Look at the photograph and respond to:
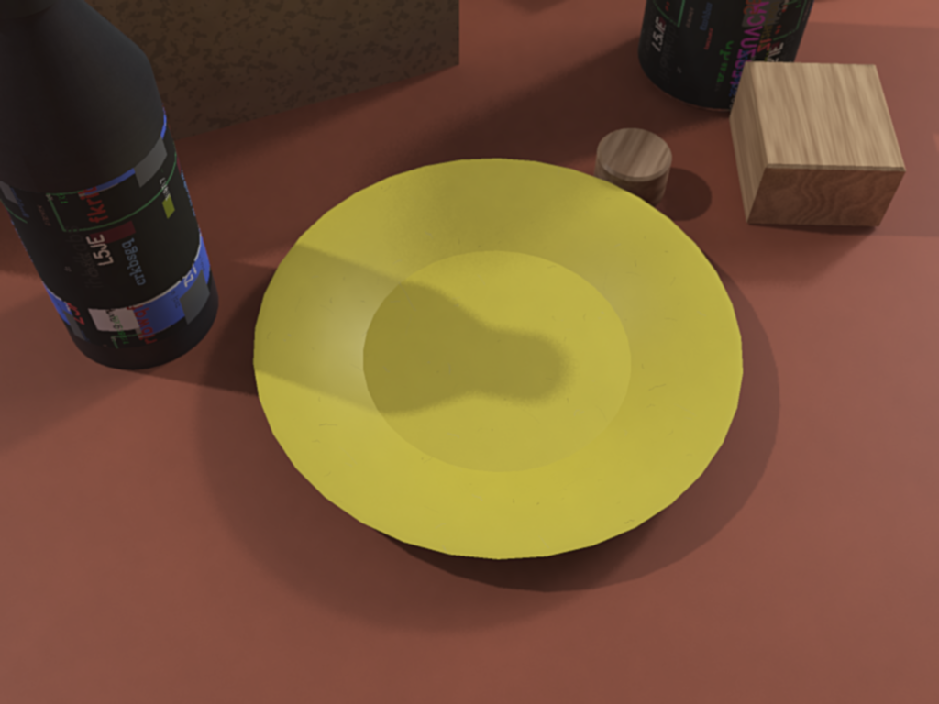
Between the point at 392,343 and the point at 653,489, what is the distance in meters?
0.12

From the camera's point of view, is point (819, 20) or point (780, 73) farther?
point (819, 20)

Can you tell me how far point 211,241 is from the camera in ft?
1.49

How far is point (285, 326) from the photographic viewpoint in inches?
16.11

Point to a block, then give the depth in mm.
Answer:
(814, 144), 440 mm

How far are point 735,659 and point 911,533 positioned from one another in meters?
0.08

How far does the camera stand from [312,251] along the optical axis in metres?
0.43

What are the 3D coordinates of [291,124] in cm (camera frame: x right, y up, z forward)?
(-8.3, 10.6, 49.5)

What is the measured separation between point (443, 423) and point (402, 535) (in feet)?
0.18

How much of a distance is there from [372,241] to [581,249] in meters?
0.09

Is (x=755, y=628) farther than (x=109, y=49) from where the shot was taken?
Yes

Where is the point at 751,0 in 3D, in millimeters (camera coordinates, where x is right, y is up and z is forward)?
(118, 148, 447)

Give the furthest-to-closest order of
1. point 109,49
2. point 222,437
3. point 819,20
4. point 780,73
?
point 819,20, point 780,73, point 222,437, point 109,49

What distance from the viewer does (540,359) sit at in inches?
16.36

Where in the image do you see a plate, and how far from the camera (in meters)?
[498, 358], 0.416 meters

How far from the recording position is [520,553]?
0.35 meters

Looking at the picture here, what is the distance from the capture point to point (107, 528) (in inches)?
14.84

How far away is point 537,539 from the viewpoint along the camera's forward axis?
0.36 meters

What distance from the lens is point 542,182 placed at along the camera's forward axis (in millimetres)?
453
